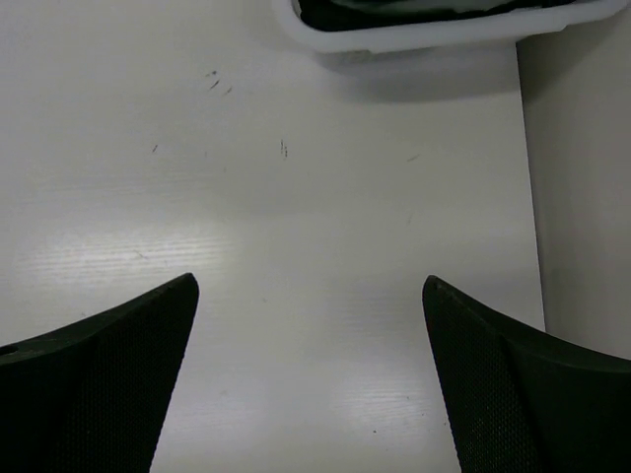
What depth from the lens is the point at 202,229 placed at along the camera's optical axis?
0.349m

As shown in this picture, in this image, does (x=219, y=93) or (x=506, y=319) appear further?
(x=219, y=93)

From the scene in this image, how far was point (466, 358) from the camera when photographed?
0.336 ft

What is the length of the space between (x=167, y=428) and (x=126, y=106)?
0.955 ft

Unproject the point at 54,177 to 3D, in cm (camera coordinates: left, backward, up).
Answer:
(24.4, -34.6, 5.0)

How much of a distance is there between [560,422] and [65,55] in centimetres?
44.8

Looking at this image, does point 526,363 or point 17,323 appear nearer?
point 526,363

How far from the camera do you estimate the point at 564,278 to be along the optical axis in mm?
367

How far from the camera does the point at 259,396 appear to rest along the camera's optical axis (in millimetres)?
341

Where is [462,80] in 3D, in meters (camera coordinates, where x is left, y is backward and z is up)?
(-0.133, -0.369, 0.147)

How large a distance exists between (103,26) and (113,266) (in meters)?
0.225

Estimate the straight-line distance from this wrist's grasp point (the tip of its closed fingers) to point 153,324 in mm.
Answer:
58

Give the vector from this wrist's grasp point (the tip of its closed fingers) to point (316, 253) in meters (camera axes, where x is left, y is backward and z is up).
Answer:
(0.001, -0.203, 0.001)

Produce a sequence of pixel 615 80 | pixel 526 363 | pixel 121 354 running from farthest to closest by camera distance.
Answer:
pixel 615 80
pixel 121 354
pixel 526 363

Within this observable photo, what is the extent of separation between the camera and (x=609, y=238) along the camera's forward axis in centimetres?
31.2

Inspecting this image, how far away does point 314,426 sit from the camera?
0.342 metres

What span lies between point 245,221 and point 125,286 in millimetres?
120

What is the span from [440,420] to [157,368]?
30.7 centimetres

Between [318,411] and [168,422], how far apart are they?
133 millimetres

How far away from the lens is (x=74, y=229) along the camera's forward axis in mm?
343

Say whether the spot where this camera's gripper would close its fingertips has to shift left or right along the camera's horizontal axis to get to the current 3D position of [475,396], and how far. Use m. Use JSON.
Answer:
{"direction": "right", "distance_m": 0.044}

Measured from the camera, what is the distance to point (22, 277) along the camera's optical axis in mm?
338

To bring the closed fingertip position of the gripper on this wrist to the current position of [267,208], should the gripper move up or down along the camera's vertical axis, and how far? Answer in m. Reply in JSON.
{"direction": "up", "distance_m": 0.042}

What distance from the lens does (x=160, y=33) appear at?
14.15 inches

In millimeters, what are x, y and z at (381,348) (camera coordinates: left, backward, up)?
(-51, -349, -103)

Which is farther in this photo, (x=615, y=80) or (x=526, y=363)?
(x=615, y=80)

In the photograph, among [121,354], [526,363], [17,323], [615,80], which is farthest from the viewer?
[17,323]
